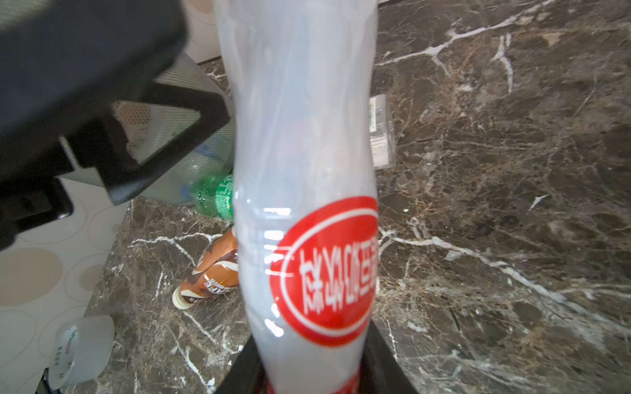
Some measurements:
How far into the scene is point (162, 292), counting from the camera in cm?

37.0 cm

Need to know the nearer one: point (481, 189) or point (245, 328).

Point (481, 189)

Checking: how far is point (467, 285) from point (481, 189) in cm?

8.3 cm

quick check: point (154, 337) or point (575, 53) closer to cam?

Point (575, 53)

Find the distance between point (125, 276) and the camera. Measure in cm.

43.6 cm

